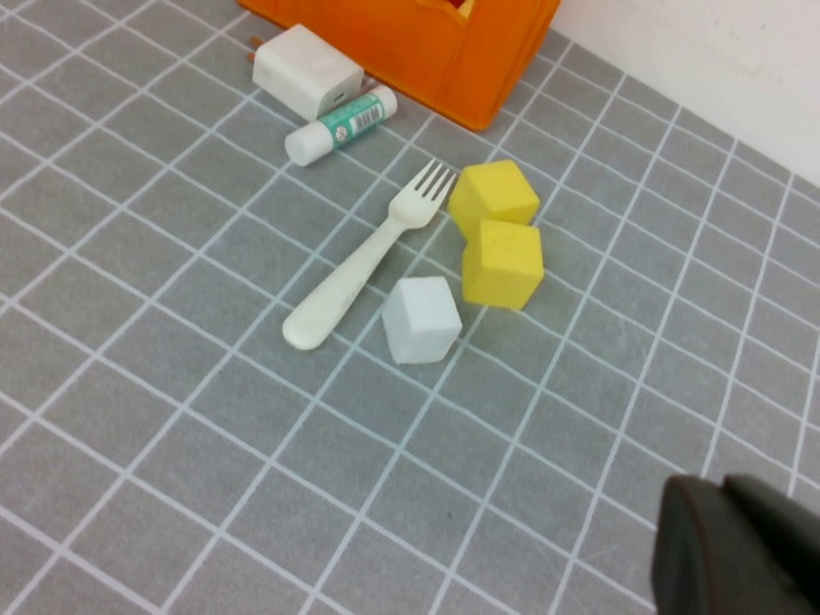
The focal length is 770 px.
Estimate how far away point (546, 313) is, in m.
0.448
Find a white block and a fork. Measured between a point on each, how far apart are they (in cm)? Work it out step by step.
White block: at (423, 320), depth ~ 37.6 cm
Fork: at (314, 319), depth ~ 39.1 cm
Difference in the image plane ~ 5.5 cm
Depth difference = 39.1 - 37.6 = 1.5 cm
Distance = sqrt(difference in the image plane**2 + depth difference**2) = sqrt(5.5**2 + 1.5**2) = 5.7 cm
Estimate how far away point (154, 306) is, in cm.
38.2
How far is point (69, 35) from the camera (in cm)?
46.6
